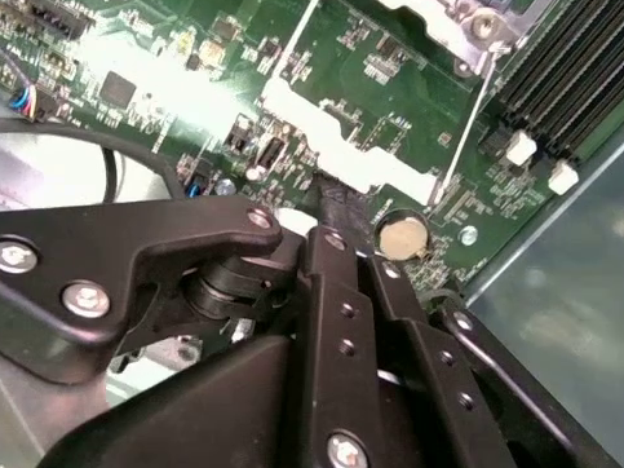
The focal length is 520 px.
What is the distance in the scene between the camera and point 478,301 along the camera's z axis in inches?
8.61

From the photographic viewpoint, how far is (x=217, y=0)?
0.170 meters

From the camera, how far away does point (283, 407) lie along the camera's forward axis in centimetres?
7.3

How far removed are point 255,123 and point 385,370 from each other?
117 millimetres

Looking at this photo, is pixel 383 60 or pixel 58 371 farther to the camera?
pixel 383 60

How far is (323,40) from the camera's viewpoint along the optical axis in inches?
6.96

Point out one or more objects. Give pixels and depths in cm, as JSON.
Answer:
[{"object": "cpu cover", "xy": [331, 131], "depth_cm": 14.5}, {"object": "coin battery", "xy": [401, 237], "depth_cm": 20.9}]

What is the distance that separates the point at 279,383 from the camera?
0.078m

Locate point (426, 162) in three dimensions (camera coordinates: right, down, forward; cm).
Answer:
(4.4, -2.7, 19.9)

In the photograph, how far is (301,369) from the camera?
0.076 m

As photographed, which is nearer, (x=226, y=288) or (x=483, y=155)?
(x=226, y=288)

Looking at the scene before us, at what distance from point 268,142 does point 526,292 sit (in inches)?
4.40

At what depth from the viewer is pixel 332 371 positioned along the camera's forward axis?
0.248 feet

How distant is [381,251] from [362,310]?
11.6 cm

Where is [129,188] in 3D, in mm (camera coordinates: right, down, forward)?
(-78, -20, 218)

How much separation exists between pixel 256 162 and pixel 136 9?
65 mm

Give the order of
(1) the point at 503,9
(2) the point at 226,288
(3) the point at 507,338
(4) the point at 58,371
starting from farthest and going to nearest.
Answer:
(3) the point at 507,338 → (1) the point at 503,9 → (2) the point at 226,288 → (4) the point at 58,371

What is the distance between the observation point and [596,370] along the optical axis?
0.189 m
